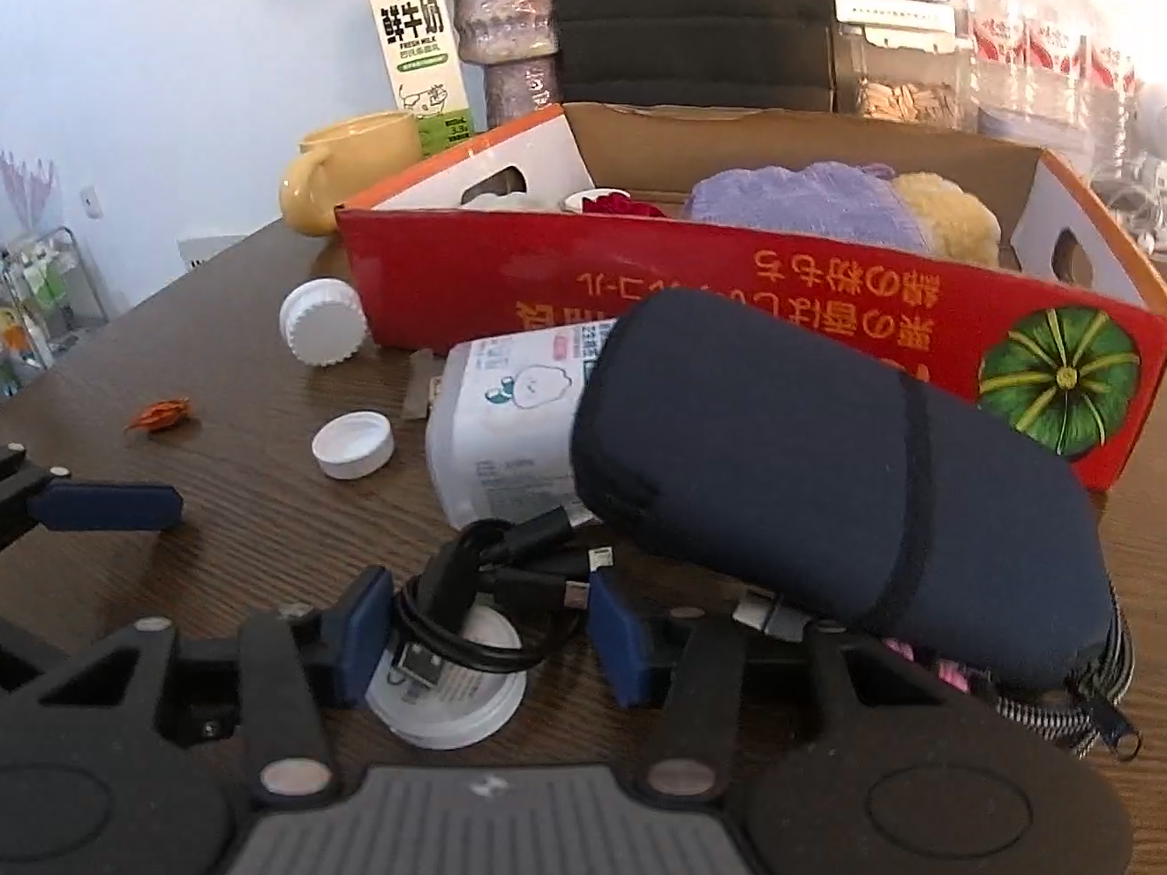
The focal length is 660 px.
[request] Turned upside down by a half turn, would the image show the plush toy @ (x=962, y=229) in its right half?
A) no B) yes
[reply] A
[request] If a box is put right beside the white cap @ (x=324, y=324) on its left-hand side in the picture, is it horizontally closer to the dark pouch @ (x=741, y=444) than the white cap @ (x=324, y=324) is?
A) yes B) no
[reply] B
[request] With x counting up from the image's left edge, would assigning the white cap @ (x=324, y=324)'s x to the plush toy by mistake give an x that is too large or too small?
A) too large B) too small
[reply] B
